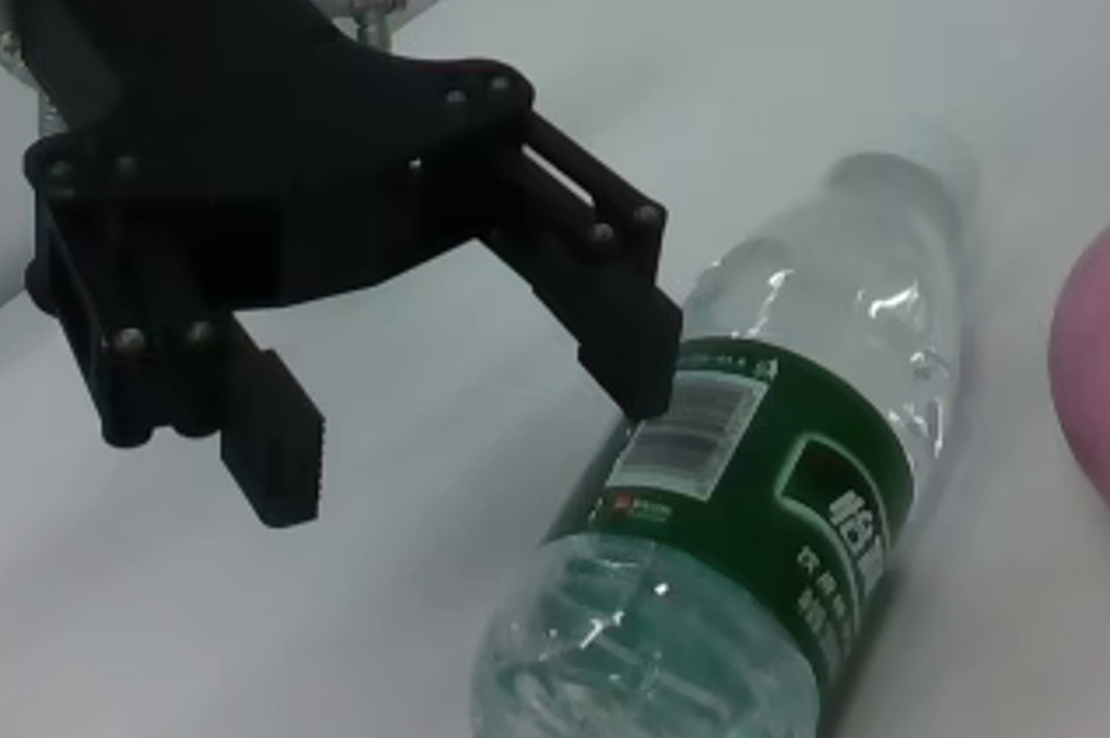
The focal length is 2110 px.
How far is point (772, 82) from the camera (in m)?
0.64
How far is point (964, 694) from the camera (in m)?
0.38
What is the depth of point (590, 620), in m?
0.36
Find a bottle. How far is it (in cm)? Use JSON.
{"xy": [670, 645], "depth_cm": 35.2}
